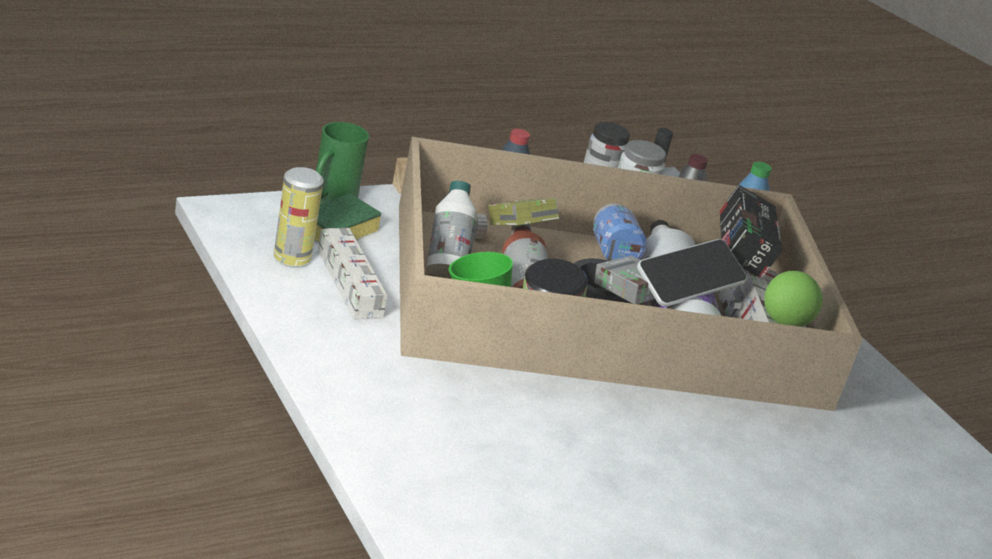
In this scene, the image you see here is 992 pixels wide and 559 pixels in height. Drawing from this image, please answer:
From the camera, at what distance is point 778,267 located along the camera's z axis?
2223mm

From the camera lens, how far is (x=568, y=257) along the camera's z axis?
2.170 meters

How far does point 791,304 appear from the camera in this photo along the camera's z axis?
1920mm

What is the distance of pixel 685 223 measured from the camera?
2.244 meters

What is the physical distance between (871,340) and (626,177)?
5.080ft

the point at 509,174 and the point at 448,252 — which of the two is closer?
the point at 448,252

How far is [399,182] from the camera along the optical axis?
223.8 cm

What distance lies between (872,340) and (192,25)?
219.7cm

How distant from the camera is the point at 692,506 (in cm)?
172.5

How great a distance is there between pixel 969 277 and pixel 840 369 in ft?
7.112

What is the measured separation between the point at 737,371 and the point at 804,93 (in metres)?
3.111

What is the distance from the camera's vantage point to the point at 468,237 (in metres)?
2.019

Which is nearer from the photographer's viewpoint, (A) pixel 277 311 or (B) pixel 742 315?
(A) pixel 277 311

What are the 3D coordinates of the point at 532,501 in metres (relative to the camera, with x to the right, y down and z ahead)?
(0.043, 0.258, 1.673)

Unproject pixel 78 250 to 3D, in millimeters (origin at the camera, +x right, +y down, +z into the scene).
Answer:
(-921, -63, 3164)

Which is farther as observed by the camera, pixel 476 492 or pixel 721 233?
pixel 721 233

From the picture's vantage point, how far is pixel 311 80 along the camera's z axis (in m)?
4.153
